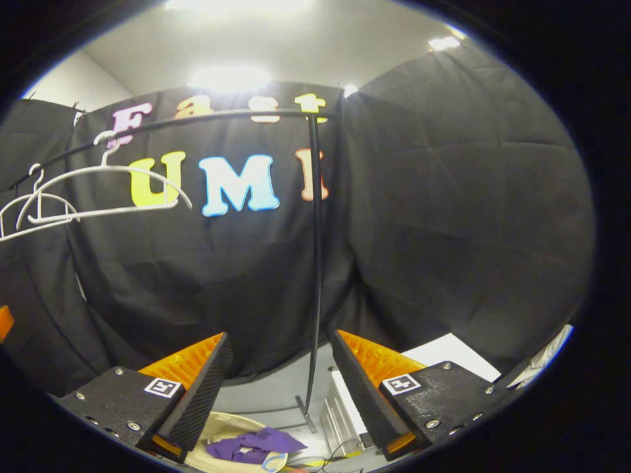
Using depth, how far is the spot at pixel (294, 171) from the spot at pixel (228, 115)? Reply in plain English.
Close to 28.7 inches.
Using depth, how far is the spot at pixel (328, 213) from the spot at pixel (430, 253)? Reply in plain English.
Close to 23.2 inches.
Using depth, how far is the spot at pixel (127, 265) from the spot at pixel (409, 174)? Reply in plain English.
Close to 54.1 inches.
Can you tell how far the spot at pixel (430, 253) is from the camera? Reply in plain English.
29.7 inches from the camera.
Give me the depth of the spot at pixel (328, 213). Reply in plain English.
44.9 inches, roughly.
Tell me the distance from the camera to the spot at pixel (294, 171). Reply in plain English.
I'd say 40.4 inches.
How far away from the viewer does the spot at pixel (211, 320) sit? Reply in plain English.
The camera is 34.4 inches from the spot at pixel (211, 320).
